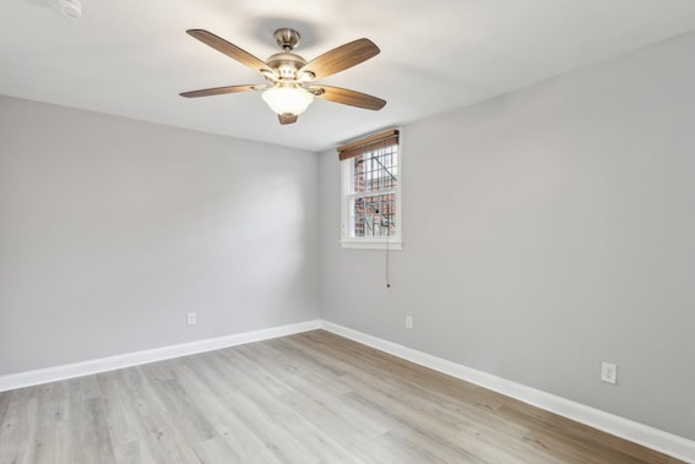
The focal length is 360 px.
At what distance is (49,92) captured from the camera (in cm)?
296

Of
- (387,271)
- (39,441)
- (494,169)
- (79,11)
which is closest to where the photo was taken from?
(79,11)

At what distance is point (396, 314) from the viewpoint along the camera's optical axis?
12.6 feet

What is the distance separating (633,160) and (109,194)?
4213 millimetres

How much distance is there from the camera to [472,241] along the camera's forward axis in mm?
3160

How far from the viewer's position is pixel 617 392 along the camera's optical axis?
2275 millimetres

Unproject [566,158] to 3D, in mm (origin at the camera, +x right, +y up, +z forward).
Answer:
(1559, 521, 2557)

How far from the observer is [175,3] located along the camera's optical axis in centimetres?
182

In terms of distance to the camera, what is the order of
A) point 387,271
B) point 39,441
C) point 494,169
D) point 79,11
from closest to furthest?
1. point 79,11
2. point 39,441
3. point 494,169
4. point 387,271

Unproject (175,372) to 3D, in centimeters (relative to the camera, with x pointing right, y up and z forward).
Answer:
(-158, -131, 337)

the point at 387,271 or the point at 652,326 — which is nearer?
the point at 652,326

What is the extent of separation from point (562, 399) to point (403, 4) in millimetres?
2728

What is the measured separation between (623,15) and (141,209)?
400 centimetres

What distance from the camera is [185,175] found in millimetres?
3901

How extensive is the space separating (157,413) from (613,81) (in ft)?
12.6

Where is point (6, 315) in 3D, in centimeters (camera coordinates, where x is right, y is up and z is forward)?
(-279, -69, 302)

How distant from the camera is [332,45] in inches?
87.2

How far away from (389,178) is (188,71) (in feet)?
7.40

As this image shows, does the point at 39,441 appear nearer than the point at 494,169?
Yes

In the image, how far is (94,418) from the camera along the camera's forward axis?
255 cm

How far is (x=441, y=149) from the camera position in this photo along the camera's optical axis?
11.2ft

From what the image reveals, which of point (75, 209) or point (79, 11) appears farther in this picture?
point (75, 209)

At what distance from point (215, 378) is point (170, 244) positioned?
1.47 m
